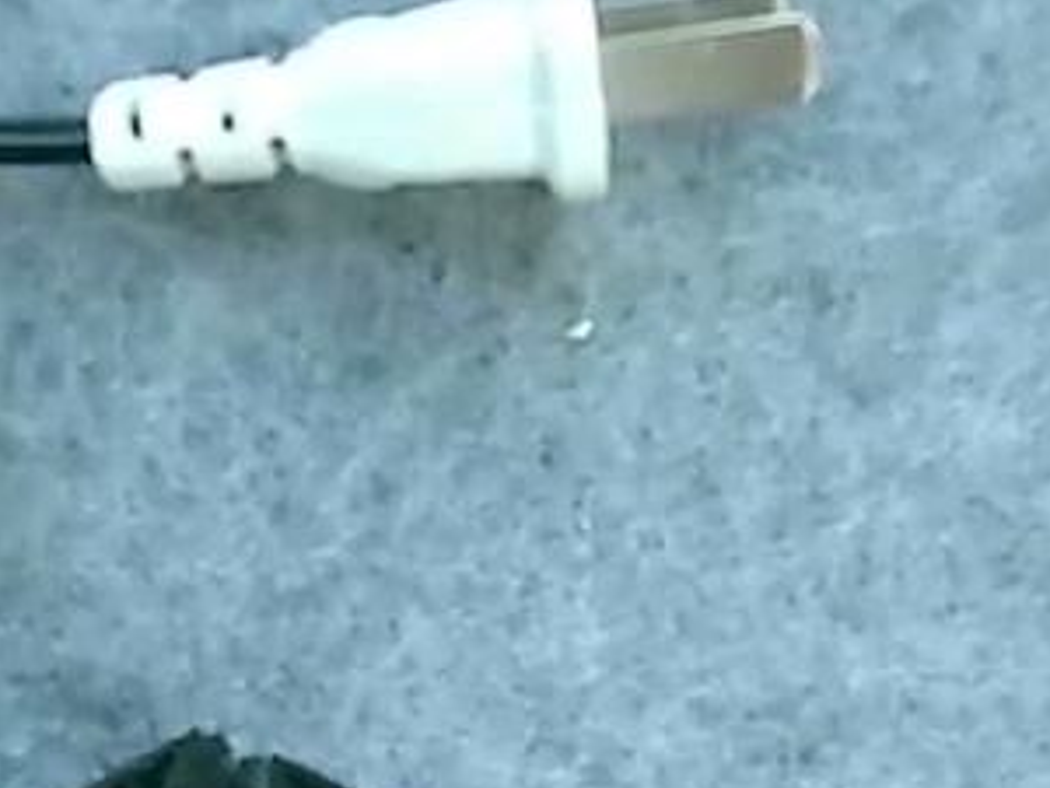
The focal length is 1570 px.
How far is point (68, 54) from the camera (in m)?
0.14
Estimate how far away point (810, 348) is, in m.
0.14
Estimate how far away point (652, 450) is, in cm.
14.0
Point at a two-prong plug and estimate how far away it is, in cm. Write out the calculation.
Position in the image: (453, 89)
Edges: (220, 65), (818, 79)
Size in pixels = sqrt((818 - 220)^2 + (79 - 65)^2) = 598 px
Actual size ≈ 4.6 cm
Distance = focal length * actual size / size in pixels = 1570 * 4.6 / 598 = 12.1 cm
